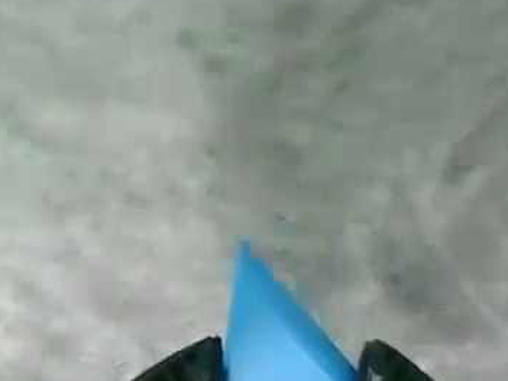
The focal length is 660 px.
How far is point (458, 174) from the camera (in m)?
0.119
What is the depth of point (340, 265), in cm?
12.9
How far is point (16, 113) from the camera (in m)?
0.116
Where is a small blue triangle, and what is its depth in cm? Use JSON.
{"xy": [271, 338], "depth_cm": 11.5}
